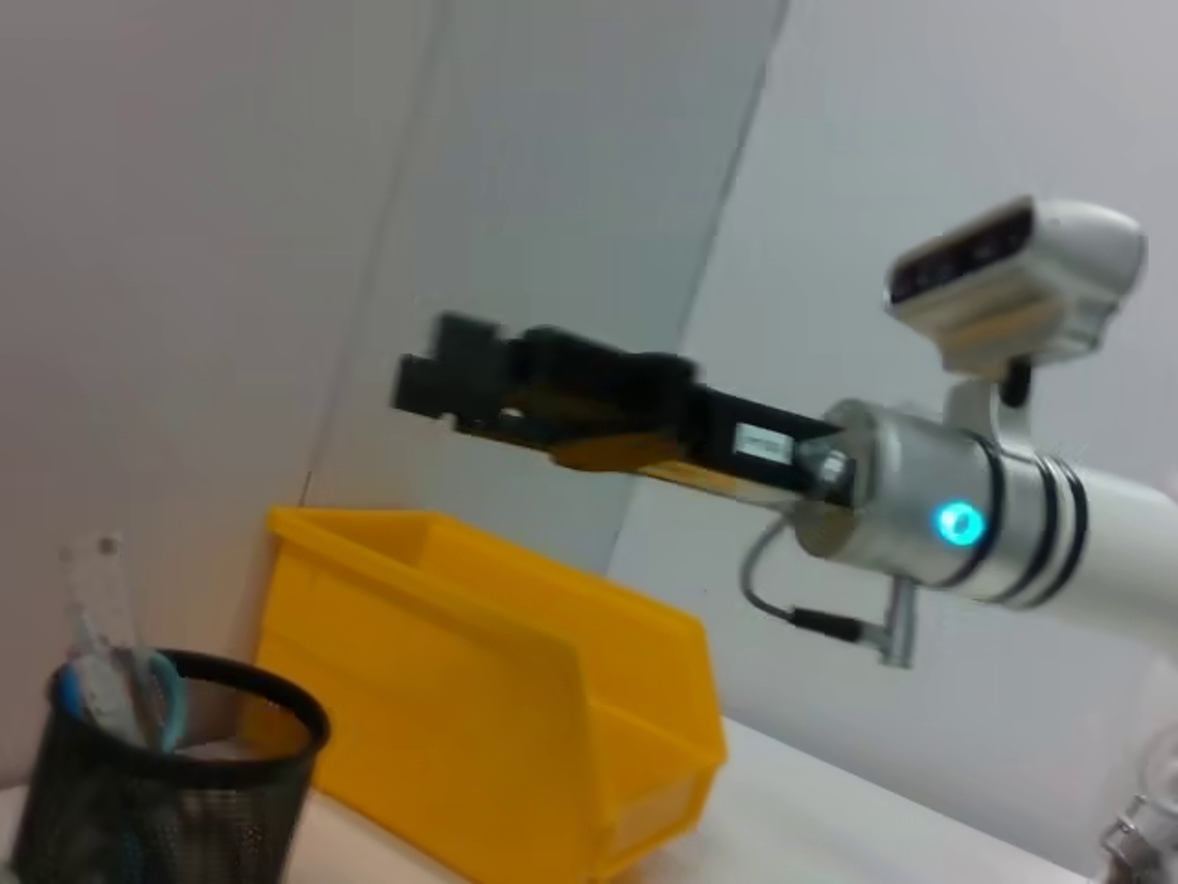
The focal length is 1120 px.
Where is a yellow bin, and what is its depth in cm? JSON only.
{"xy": [525, 709], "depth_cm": 47.5}
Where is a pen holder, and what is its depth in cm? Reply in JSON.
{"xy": [207, 811], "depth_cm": 31.0}
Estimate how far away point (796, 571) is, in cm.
87.4
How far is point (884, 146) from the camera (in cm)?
86.3
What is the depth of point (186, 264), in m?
0.468
